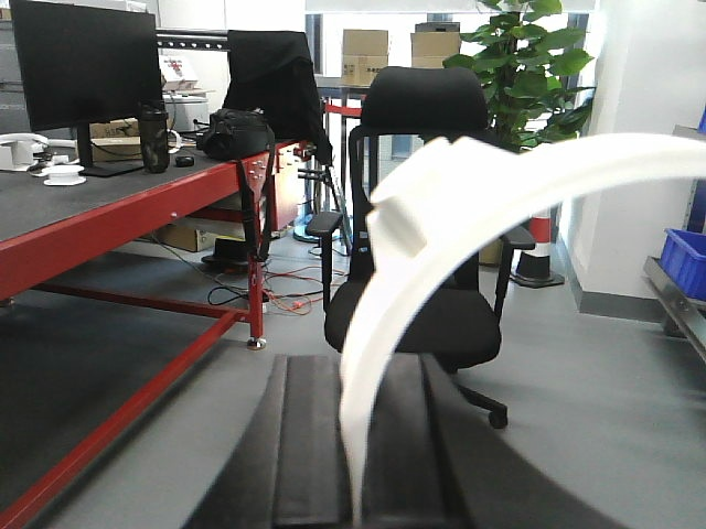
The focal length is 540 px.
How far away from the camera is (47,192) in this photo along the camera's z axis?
4.762ft

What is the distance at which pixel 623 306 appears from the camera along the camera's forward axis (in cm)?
244.2

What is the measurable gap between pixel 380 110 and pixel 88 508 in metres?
1.41

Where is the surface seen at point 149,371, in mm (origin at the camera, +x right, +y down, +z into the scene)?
(-733, 462, 2024)

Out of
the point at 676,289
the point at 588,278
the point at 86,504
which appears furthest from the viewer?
the point at 588,278

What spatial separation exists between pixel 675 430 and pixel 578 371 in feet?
1.23

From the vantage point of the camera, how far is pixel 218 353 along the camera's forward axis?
7.070 feet

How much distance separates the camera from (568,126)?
2744mm

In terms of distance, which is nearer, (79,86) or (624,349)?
(79,86)

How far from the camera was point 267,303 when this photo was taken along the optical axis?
257.7 cm

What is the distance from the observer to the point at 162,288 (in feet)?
8.86

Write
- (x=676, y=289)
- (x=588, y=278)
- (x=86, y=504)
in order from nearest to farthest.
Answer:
(x=86, y=504) → (x=676, y=289) → (x=588, y=278)

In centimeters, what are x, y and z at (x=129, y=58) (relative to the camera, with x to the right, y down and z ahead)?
(-68.3, -58.4, 172.1)

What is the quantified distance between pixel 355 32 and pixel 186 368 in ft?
6.15

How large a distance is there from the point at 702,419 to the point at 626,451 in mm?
359

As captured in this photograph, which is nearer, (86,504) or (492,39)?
(86,504)

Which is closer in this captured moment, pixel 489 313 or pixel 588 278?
pixel 489 313

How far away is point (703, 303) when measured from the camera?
71.22 inches

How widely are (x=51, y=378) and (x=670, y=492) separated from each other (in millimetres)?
2003

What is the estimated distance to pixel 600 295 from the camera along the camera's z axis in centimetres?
245.8

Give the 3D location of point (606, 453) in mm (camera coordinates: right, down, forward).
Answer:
(762, 617, 1642)

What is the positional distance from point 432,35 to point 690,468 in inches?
85.87

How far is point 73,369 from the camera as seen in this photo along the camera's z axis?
2.03 metres
